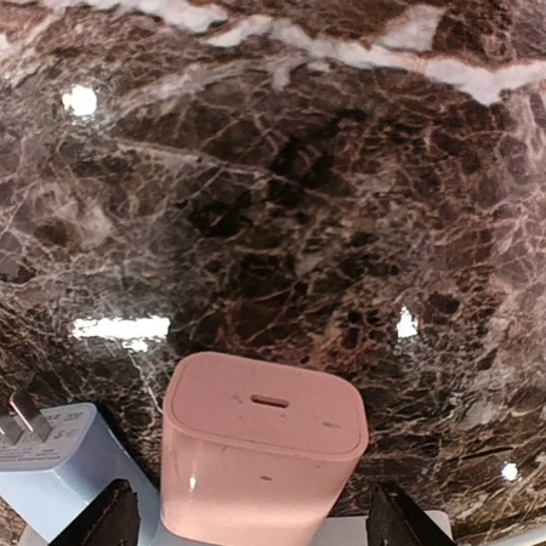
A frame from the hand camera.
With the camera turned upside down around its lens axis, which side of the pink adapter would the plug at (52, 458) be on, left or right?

right

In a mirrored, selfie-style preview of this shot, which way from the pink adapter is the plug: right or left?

right

